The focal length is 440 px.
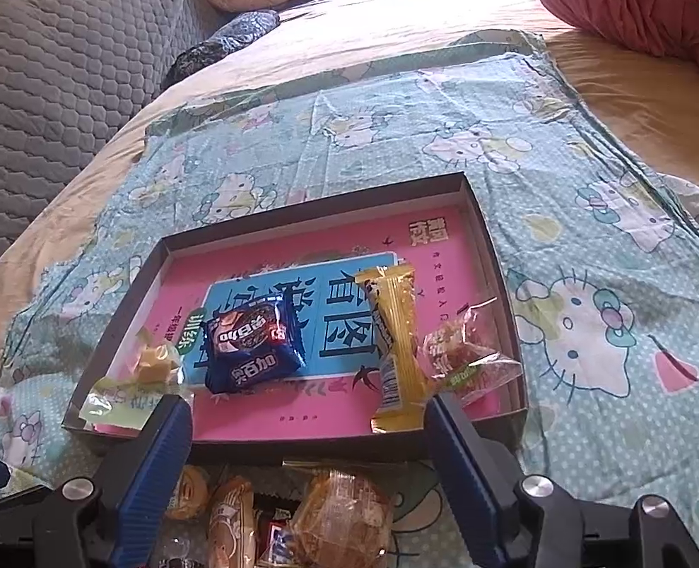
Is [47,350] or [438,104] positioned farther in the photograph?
[438,104]

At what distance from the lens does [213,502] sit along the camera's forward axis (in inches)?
8.58

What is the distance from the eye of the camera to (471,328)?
0.224 meters

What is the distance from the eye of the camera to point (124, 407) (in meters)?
0.263

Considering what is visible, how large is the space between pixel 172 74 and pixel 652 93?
1.259 metres

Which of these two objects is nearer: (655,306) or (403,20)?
(655,306)

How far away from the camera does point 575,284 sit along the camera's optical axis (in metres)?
0.276

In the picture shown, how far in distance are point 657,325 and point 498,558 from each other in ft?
0.807

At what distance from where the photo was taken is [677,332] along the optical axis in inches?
8.78

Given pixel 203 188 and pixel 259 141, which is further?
pixel 259 141

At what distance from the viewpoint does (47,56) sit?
0.728 m

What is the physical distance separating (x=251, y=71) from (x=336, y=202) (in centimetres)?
68.0

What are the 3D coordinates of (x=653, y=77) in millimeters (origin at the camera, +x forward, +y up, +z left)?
(466, 299, -452)

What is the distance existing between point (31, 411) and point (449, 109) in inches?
22.50

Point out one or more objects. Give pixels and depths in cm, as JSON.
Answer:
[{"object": "round cake", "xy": [345, 521], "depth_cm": 17.2}]

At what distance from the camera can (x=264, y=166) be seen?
524 mm

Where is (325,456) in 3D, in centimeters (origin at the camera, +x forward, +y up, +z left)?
(21.5, -9.0, 1.1)

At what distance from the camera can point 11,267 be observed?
1.704 ft
